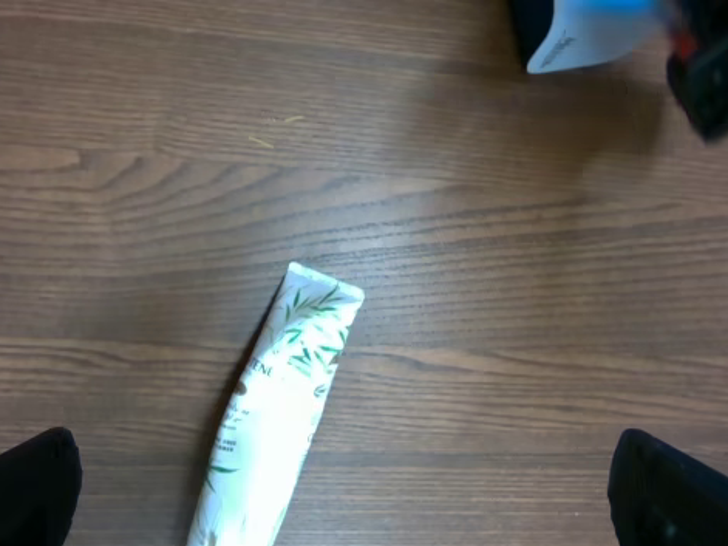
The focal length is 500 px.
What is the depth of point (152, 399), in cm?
32.2
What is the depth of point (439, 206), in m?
0.361
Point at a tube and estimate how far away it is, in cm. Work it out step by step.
Location: (275, 409)
Opposite edges: (229, 404), (312, 435)
Size in pixels = √((312 − 229)² + (435 − 404)²) = 89 px
Real size ≈ 5.3 cm
Distance = focal length × real size ÷ size in pixels = 500 × 5.3 ÷ 89 = 29.8 cm
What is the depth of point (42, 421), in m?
0.311
